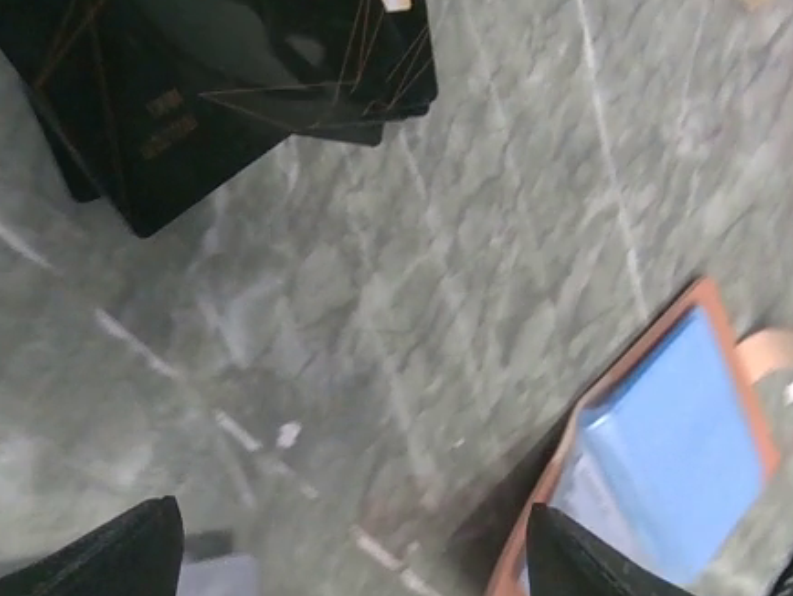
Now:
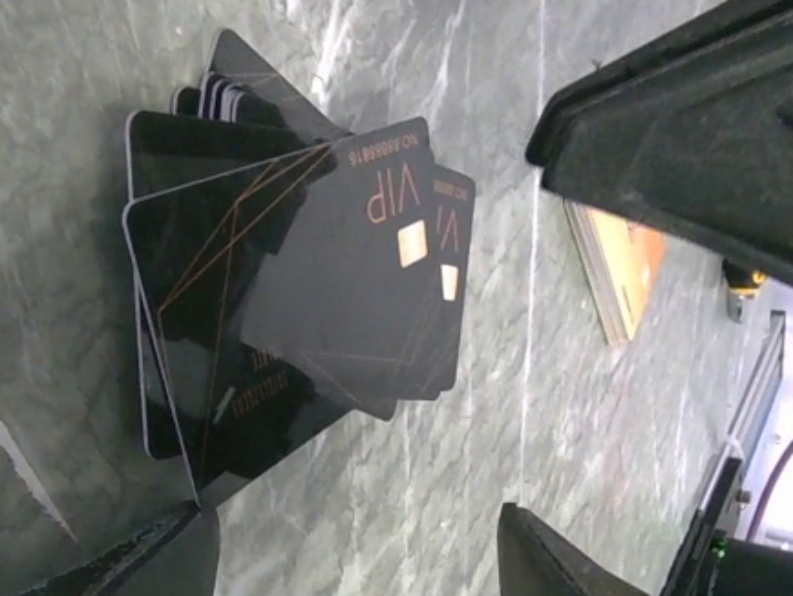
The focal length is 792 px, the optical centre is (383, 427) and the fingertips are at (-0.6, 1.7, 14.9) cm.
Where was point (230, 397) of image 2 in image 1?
[137, 145]
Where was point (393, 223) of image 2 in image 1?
out of view
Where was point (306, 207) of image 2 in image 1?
out of view
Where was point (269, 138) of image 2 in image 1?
out of view
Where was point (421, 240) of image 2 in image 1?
out of view
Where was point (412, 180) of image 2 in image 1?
out of view
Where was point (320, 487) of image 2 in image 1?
[306, 216]
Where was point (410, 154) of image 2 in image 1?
out of view
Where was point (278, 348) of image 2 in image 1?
[175, 95]
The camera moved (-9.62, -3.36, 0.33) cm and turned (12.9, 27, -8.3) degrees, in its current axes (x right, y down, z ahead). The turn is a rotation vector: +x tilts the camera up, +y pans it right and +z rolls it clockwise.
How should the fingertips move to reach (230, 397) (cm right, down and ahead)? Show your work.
In image 1: (137, 145)
Lens distortion: small
Corrected for the turn = (137, 145) rotated by (-12.9, -27, 8.3) degrees = (-300, 213)
Disparity in x = -300 − 230 = -530 px
Pixels from centre = -300 − 383 = -683 px
Depth = (focal length × move right − pixels from centre × move ahead) ÷ disparity = (792 × (-9.62) − (-683) × 0.33) ÷ (-530) = (-7619.04 − (-225.39)) ÷ (-530) = -7393.65 ÷ (-530) = 14.0 cm
Right of the camera = (x − centre x) × depth ÷ focal length = (230 − 383) × 14.0 ÷ 792 = -2.7 cm
Down from the camera = (y − centre y) × depth ÷ focal length = (397 − 427) × 14.0 ÷ 792 = -0.5 cm
From the fingertips = (right, down, depth) − fingertips = (-2.7, -0.5, 14.0) − (-0.6, 1.7, 14.9) = (-2.1, -2.2, -0.9) cm
Between the fingers? no
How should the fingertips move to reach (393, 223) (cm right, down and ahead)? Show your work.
In image 1: out of view, so can't triangulate
Depth ≈ 17.1 cm
Right of the camera = (x − centre x) × depth ÷ focal length = (393 − 383) × 17.1 ÷ 792 = 0.2 cm
Down from the camera = (y − centre y) × depth ÷ focal length = (223 − 427) × 17.1 ÷ 792 = -4.4 cm
From the fingertips = (right, down, depth) − fingertips = (0.2, -4.4, 17.1) − (-0.6, 1.7, 14.9) = (0.8, -6.1, 2.2) cm
Between the fingers? no
